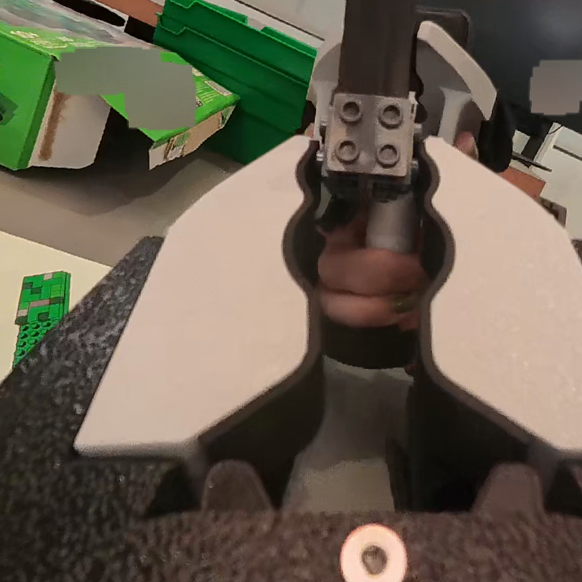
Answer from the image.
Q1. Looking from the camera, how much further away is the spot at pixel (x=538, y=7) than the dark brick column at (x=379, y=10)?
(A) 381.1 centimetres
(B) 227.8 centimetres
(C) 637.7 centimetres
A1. B

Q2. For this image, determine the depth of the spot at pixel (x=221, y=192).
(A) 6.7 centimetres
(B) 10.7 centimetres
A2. B

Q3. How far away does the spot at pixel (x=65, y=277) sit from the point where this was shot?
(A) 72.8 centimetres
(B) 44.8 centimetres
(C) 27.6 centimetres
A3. C

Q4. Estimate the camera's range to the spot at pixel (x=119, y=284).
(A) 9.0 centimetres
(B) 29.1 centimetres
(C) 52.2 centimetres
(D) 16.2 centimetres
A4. A

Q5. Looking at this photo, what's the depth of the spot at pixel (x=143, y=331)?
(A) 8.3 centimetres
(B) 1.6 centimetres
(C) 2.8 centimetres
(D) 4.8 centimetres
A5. A

